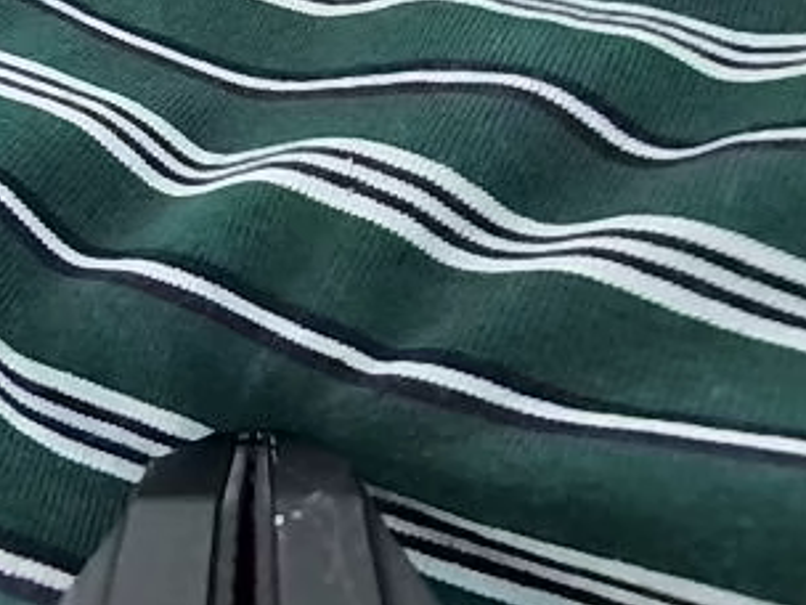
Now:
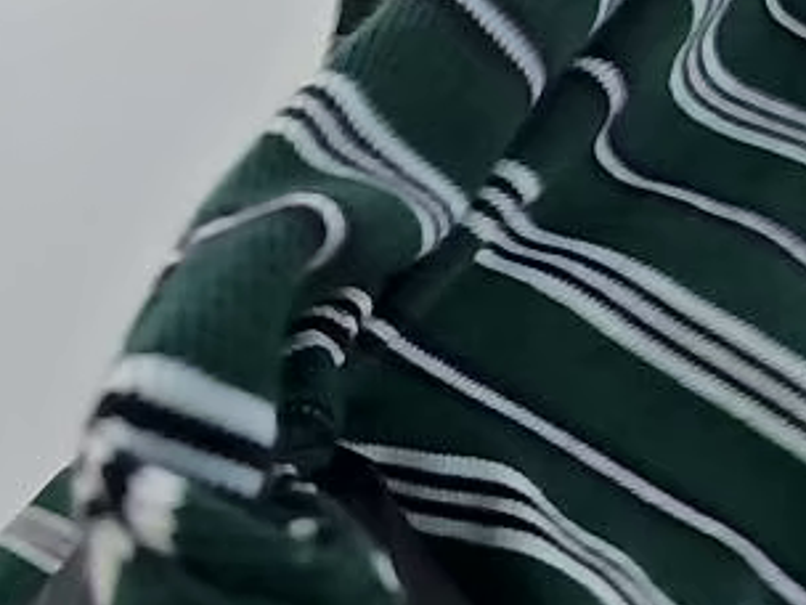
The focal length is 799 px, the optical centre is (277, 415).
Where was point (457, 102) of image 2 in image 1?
moved
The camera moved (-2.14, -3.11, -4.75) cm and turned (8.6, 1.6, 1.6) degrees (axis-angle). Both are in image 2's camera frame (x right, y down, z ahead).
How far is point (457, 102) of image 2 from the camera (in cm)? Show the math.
Match in image 1: it moved, so can't triangulate
Estimated depth: about 8.1 cm
